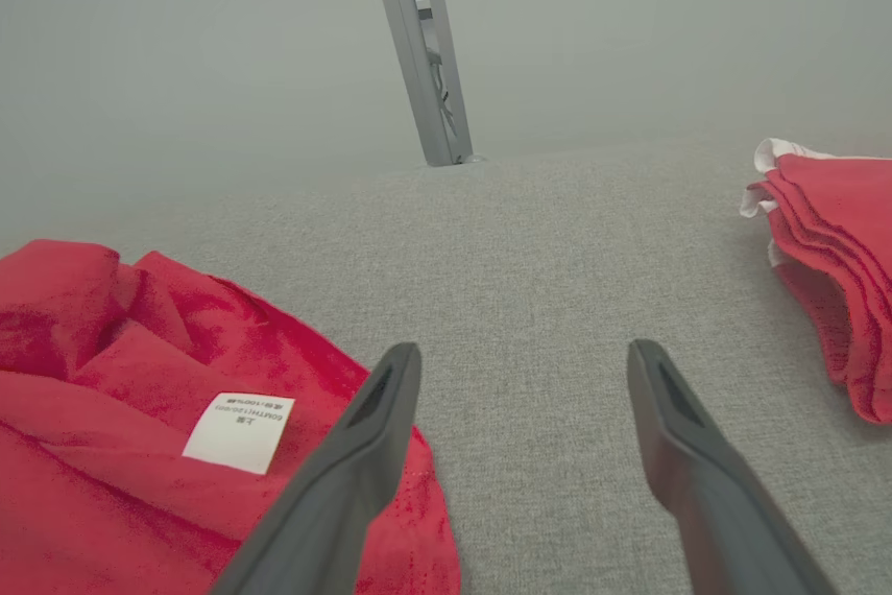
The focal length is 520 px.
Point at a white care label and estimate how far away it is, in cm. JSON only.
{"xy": [238, 429], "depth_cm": 16.5}
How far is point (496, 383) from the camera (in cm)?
22.3
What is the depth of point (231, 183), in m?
0.73
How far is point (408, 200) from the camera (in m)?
0.38
